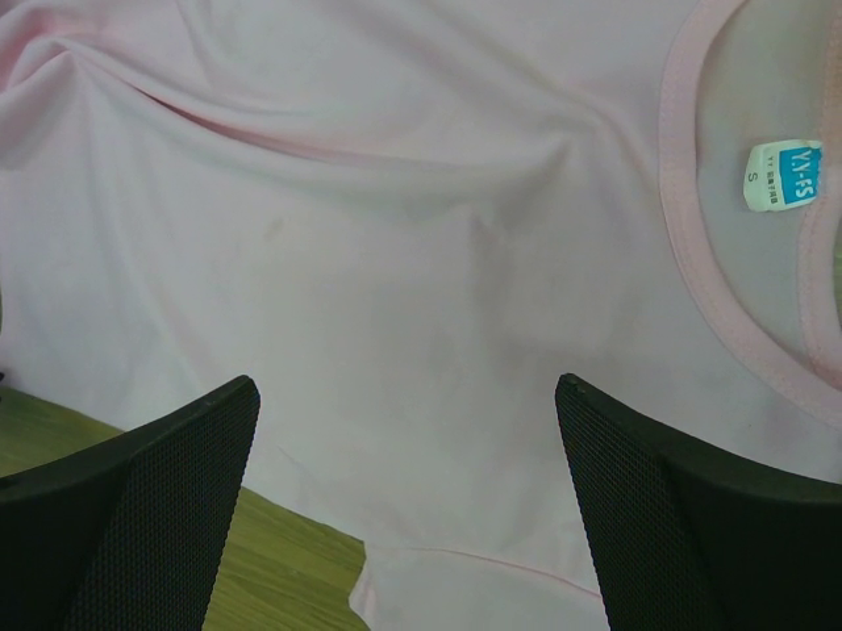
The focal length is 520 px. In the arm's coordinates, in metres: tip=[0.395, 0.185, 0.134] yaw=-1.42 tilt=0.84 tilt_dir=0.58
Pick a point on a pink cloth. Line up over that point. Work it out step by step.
Pink cloth: at (404, 210)
Spot straight below the gripper: (511, 330)
Gap right in the image ≈ -0.058 m
Gap up in the image ≈ 0.060 m
Image right, in the arm's axes = (cos(yaw), sin(yaw)) = (cos(-1.42), sin(-1.42)) = (0.150, -0.989)
Image up, in the arm's axes = (-sin(yaw), cos(yaw)) = (0.989, 0.150)
Move = gap right × image right + gap up × image up = -0.058 × (0.150, -0.989) + 0.060 × (0.989, 0.150) = (0.051, 0.066) m
Goal = tip + move = (0.395, 0.185) + (0.051, 0.066) = (0.446, 0.251) m
Length of the move = √(0.051² + 0.066²) = 0.083 m
Lined up to begin with (within 0.02 m)? 0.083 ≥ 0.02, so no
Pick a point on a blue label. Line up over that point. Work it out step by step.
Blue label: at (799, 164)
Spot straight below the gripper: (511, 330)
Gap right in the image ≈ 0.113 m
Gap up in the image ≈ 0.071 m
Image right, in the arm's axes = (cos(yaw), sin(yaw)) = (cos(-1.42), sin(-1.42)) = (0.150, -0.989)
Image up, in the arm's axes = (-sin(yaw), cos(yaw)) = (0.989, 0.150)
Move = gap right × image right + gap up × image up = 0.113 × (0.150, -0.989) + 0.071 × (0.989, 0.150) = (0.087, -0.101) m
Goal = tip + move = (0.395, 0.185) + (0.087, -0.101) = (0.482, 0.084) m
Length of the move = √(0.087² + (-0.101)²) = 0.133 m
Lined up to begin with (within 0.02 m)? 0.133 ≥ 0.02, so no
